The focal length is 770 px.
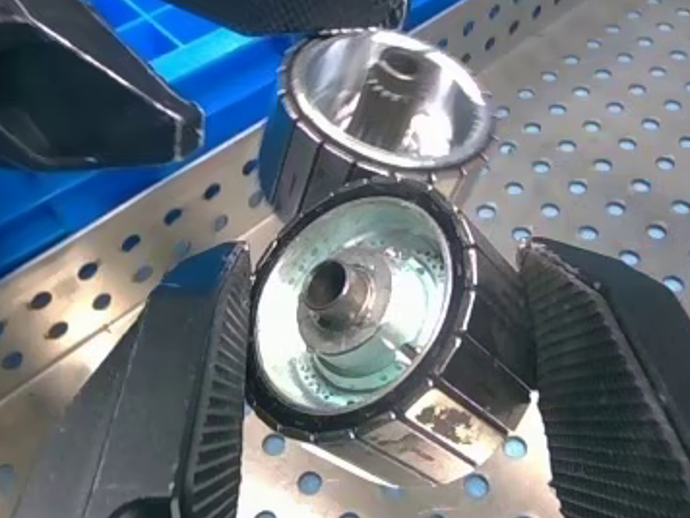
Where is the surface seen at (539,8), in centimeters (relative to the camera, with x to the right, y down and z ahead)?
(8.3, -10.7, 32.1)

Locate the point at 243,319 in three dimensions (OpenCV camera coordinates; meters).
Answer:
(-0.012, 0.007, 0.089)

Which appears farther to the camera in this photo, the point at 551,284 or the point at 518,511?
the point at 518,511

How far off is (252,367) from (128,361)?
0.081ft

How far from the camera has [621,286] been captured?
0.264 ft

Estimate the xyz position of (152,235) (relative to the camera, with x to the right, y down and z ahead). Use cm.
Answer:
(-5.9, -0.7, 23.1)

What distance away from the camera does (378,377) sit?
9.0cm

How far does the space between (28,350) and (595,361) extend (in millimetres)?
187

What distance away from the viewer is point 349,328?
0.304 feet

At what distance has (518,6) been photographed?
12.10 inches

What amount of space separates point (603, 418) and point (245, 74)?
0.199 meters

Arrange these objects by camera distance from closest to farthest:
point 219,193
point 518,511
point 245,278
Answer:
point 245,278
point 518,511
point 219,193

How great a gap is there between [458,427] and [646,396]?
26mm

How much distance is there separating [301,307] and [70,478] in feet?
0.131

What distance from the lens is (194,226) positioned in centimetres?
24.2

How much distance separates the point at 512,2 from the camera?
30.3cm

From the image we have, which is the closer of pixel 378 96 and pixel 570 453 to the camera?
pixel 570 453

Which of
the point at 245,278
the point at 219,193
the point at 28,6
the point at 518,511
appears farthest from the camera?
the point at 219,193

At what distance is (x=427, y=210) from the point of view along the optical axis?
9.5 centimetres

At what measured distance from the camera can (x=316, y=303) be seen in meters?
0.094

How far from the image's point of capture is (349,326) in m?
0.093

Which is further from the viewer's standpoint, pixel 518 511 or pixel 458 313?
pixel 518 511

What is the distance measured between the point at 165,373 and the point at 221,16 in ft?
0.259
